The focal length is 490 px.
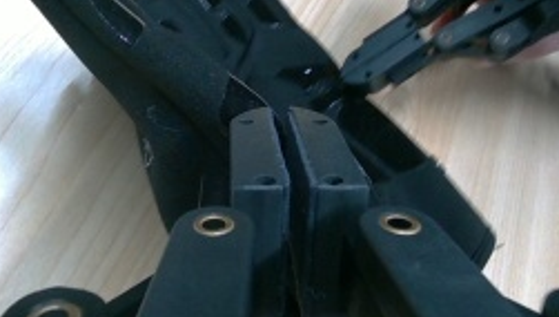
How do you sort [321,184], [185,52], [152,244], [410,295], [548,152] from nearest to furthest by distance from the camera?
[410,295], [321,184], [185,52], [152,244], [548,152]

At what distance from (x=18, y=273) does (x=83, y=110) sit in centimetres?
6.6

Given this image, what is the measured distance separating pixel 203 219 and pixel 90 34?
8.5 cm

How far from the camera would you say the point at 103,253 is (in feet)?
0.53

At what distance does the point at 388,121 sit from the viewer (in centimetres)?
22.1

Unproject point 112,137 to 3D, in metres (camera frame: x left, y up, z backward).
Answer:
(0.065, 0.008, -0.183)

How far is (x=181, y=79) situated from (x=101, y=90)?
66 mm

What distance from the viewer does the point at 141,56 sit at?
13.7 centimetres

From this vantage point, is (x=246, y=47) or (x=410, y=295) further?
(x=246, y=47)

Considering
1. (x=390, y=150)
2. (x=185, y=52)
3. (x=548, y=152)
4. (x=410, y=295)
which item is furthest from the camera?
(x=548, y=152)

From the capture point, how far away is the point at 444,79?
0.29m

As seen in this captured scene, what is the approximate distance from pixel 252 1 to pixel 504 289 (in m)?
0.18

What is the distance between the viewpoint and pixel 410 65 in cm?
22.5

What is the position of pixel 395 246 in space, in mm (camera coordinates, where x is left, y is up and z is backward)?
(-17, -13, -72)

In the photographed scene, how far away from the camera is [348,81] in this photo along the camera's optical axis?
22.3 cm

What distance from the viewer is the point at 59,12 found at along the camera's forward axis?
132mm

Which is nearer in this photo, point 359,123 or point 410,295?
point 410,295

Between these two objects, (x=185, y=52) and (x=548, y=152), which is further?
(x=548, y=152)

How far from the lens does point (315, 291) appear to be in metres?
0.09

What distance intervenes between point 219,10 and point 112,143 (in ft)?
0.29

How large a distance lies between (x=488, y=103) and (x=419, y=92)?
0.05 meters

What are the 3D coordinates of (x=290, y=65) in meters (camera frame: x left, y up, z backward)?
(-0.005, 0.043, -0.229)

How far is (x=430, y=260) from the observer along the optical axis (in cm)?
6.9
